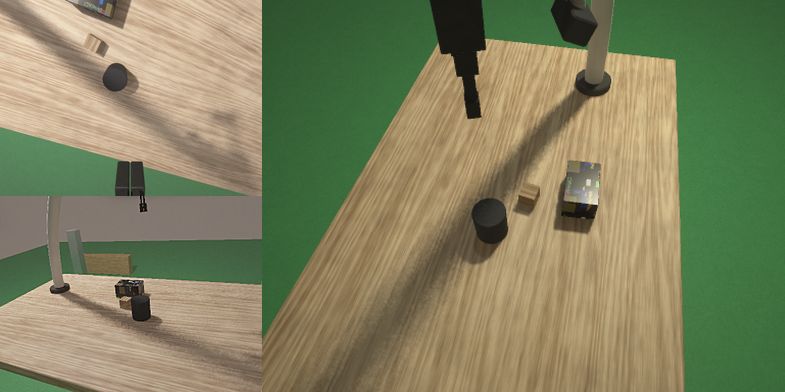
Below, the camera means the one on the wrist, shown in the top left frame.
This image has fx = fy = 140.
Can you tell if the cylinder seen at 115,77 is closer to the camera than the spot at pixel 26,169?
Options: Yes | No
Yes
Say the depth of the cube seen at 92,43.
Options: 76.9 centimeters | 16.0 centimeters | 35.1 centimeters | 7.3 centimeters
35.1 centimeters
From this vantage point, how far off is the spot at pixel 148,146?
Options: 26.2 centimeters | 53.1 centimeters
53.1 centimeters
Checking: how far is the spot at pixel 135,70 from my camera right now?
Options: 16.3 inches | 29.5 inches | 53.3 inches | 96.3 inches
16.3 inches
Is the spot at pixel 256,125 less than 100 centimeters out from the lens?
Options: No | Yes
Yes
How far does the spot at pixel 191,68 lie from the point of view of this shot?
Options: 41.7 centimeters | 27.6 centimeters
41.7 centimeters
